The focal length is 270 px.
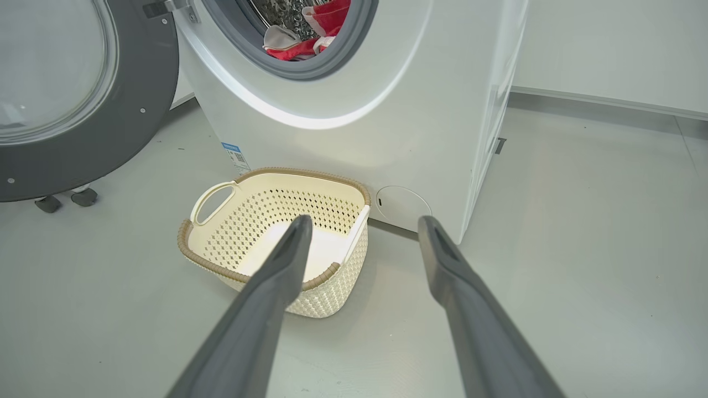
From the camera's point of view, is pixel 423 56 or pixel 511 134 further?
pixel 511 134

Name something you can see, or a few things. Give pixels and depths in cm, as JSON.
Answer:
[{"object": "washing machine", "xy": [388, 127], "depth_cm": 39.5}, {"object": "basket", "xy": [298, 175], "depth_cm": 52.1}, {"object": "pale wall", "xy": [609, 50], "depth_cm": 61.8}, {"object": "clothes", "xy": [332, 13], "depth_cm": 38.1}, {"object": "grey seal", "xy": [309, 70], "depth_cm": 41.5}]

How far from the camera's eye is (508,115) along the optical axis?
83.0 cm

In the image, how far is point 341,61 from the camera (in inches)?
15.00

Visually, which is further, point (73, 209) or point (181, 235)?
point (73, 209)

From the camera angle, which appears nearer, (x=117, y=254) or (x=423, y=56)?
(x=423, y=56)

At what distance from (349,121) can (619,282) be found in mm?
508

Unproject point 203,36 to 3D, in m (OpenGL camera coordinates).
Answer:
(-0.264, 0.322, -0.467)

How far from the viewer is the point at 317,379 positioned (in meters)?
0.378

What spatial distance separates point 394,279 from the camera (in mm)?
483

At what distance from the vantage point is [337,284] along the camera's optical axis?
15.23 inches

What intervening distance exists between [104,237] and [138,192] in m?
0.184

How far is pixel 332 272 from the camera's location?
0.351 metres

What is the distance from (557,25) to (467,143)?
582 millimetres

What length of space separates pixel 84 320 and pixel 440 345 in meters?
0.642

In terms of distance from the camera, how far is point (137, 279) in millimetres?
549

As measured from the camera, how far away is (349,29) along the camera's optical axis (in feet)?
1.130

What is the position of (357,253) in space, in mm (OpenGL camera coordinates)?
(6, -52, -415)
